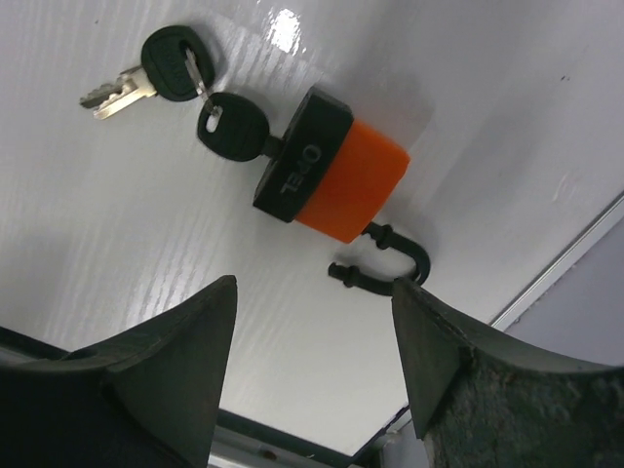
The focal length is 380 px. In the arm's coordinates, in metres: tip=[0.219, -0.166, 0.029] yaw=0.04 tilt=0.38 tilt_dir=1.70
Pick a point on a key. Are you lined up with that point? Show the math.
Key: pixel (168, 51)
Where the gripper would land: (316, 250)
Error right in the picture ≈ -0.050 m
Error up in the picture ≈ 0.083 m
Picture right, in the arm's axes = (cos(yaw), sin(yaw)) = (cos(0.04), sin(0.04)) = (0.999, 0.040)
Picture up, in the arm's axes = (-sin(yaw), cos(yaw)) = (-0.040, 0.999)
Move = error right × picture right + error up × picture up = -0.050 × (0.999, 0.040) + 0.083 × (-0.040, 0.999) = (-0.053, 0.081) m
New position = tip + move = (0.219, -0.166) + (-0.053, 0.081) = (0.166, -0.085) m
Length of the move = √((-0.053)² + 0.081²) = 0.097 m
Lined up (within 0.02 m)? 0.097 ≥ 0.02, so no
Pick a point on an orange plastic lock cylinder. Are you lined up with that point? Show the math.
Orange plastic lock cylinder: pixel (369, 165)
Where the gripper would land: (316, 250)
Error right in the picture ≈ 0.019 m
Error up in the picture ≈ 0.047 m
Picture right, in the arm's axes = (cos(yaw), sin(yaw)) = (cos(0.04), sin(0.04)) = (0.999, 0.040)
Picture up, in the arm's axes = (-sin(yaw), cos(yaw)) = (-0.040, 0.999)
Move = error right × picture right + error up × picture up = 0.019 × (0.999, 0.040) + 0.047 × (-0.040, 0.999) = (0.017, 0.048) m
New position = tip + move = (0.219, -0.166) + (0.017, 0.048) = (0.236, -0.118) m
Length of the move = √(0.017² + 0.048²) = 0.051 m
Lined up (within 0.02 m)? 0.051 ≥ 0.02, so no
